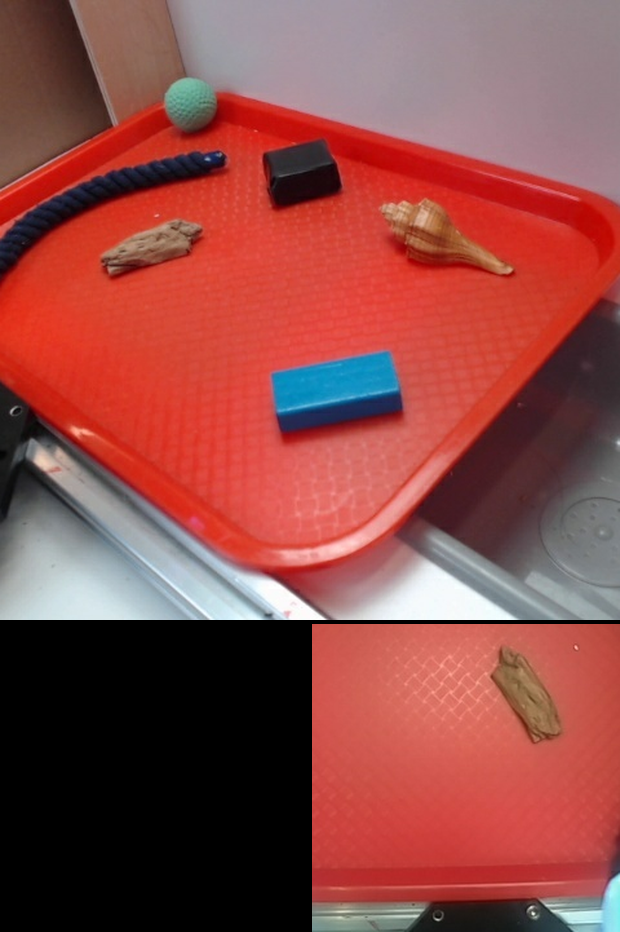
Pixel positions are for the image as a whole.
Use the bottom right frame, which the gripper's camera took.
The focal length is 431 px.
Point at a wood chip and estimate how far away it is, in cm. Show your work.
Position in the image: (528, 695)
Edges: (499, 654), (553, 735)
Size in the image = sqrt((553 - 499)^2 + (735 - 654)^2) = 97 px
True size: about 6.2 cm
Depth = focal length * true size / size in the image = 431 * 6.2 / 97 = 27.5 cm
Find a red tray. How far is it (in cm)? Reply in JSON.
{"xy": [385, 863], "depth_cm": 27.7}
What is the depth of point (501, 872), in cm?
27.5
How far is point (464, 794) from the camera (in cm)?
27.9
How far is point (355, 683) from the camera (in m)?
0.278
